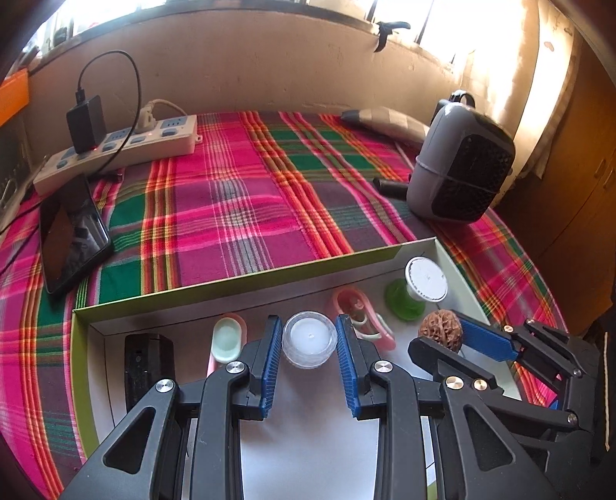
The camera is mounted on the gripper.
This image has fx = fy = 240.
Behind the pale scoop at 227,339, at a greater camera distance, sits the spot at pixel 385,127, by 23.9 cm.
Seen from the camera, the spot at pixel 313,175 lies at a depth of 24.0 cm.
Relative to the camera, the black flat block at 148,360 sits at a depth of 8.8 cm.
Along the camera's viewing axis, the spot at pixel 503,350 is 9.8 cm out.
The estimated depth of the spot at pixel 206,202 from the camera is 18.5 cm.
